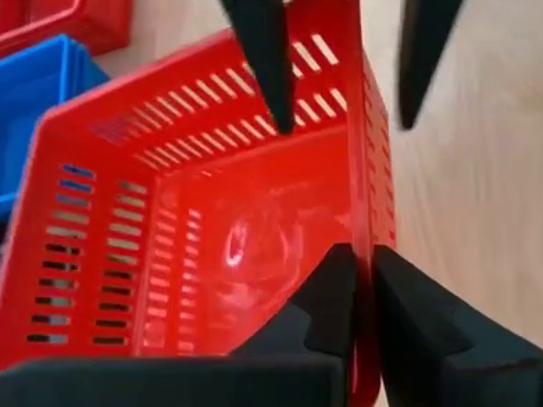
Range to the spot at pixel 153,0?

15.9 in.

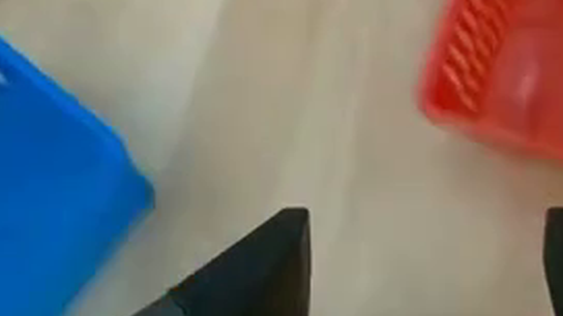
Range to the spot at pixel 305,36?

11.2 in.

